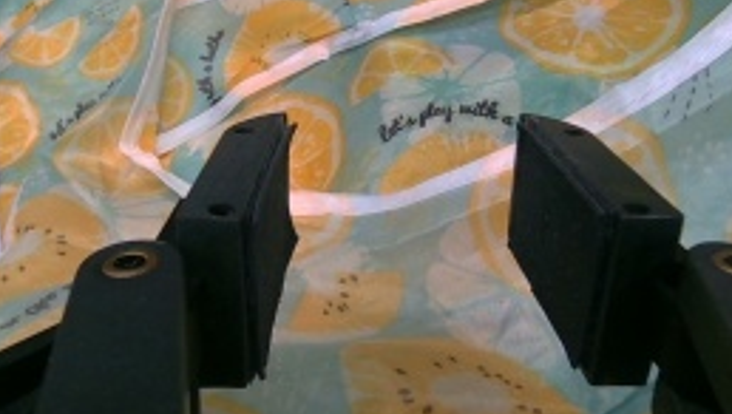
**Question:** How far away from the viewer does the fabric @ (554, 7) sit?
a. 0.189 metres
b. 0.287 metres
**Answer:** a

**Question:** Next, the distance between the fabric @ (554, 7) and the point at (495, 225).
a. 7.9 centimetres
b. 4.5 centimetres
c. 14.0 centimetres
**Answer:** a

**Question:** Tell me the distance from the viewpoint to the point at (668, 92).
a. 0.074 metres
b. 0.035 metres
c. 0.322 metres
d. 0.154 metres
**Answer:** d

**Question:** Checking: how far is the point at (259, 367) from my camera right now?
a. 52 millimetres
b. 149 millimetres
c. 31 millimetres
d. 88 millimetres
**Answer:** d

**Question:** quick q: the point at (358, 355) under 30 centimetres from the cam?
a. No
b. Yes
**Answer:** b

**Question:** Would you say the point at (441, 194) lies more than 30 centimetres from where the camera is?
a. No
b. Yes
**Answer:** a

